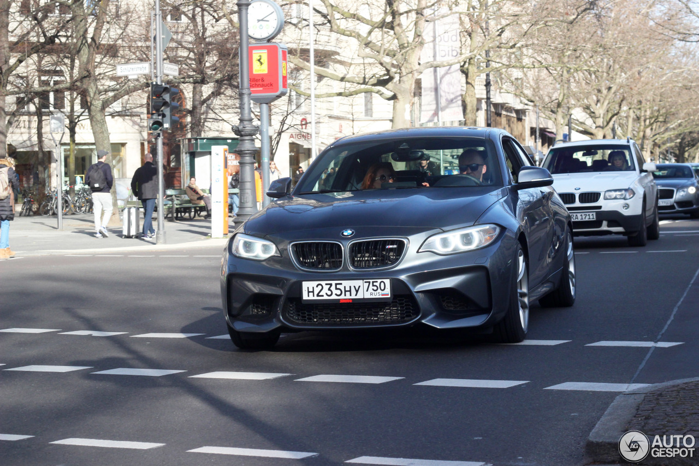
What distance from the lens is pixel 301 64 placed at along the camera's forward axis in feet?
99.6

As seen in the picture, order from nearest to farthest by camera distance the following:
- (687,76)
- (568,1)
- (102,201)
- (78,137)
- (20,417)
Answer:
(20,417) → (102,201) → (568,1) → (78,137) → (687,76)

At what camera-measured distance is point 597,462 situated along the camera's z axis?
423 cm

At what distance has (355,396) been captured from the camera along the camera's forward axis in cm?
581

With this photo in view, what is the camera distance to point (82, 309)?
10.9 meters

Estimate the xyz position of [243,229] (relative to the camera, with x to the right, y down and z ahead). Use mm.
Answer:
(-752, -23, 7234)

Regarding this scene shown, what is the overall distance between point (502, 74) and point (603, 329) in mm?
42651

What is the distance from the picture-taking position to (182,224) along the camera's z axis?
31203 millimetres

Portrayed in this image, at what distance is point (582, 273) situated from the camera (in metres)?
12.7

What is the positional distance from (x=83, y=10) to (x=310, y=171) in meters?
21.7

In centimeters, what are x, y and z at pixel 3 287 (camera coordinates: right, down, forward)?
(-458, 71, 1344)

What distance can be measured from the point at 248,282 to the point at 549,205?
326 centimetres

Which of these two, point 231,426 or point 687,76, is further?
point 687,76

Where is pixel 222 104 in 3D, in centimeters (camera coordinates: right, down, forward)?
(-563, -571, 4509)

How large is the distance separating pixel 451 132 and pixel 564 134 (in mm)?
56889

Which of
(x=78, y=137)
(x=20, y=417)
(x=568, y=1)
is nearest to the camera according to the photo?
(x=20, y=417)

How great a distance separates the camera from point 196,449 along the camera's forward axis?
4.74 metres

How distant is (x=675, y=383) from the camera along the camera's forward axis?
5328mm

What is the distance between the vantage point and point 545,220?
28.3ft

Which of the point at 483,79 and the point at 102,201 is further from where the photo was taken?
the point at 483,79

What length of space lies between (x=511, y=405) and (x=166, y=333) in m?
4.17

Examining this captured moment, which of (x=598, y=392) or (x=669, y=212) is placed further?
(x=669, y=212)

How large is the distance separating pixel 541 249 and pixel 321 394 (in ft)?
10.0
